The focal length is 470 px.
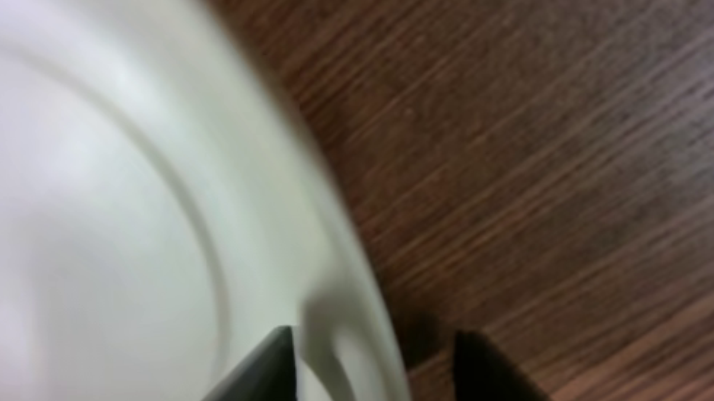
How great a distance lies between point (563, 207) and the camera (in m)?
0.091

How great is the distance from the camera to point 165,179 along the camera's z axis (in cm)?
9.6

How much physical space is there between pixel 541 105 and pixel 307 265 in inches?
2.21

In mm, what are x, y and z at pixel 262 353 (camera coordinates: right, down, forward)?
(-15, 25, 80)

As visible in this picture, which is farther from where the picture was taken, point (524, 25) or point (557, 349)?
point (557, 349)

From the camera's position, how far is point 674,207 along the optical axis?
0.291 ft

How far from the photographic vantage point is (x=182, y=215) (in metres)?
0.098

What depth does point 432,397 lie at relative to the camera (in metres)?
0.110

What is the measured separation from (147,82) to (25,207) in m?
0.039

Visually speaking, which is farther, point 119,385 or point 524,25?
point 119,385

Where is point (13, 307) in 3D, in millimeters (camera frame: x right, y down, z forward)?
(-76, 24, 110)

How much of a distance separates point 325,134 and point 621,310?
0.237 feet

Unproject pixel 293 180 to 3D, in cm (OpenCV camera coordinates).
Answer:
(-1.2, -0.4, 9.3)

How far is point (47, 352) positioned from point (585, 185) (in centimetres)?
12.3

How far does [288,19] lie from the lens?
0.283 feet

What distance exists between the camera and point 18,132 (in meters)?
0.096

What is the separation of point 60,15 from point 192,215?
44 millimetres

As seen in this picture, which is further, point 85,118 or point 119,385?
point 119,385

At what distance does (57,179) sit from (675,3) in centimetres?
12.2

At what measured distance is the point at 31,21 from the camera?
0.289ft

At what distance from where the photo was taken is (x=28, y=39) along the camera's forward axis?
0.089 metres
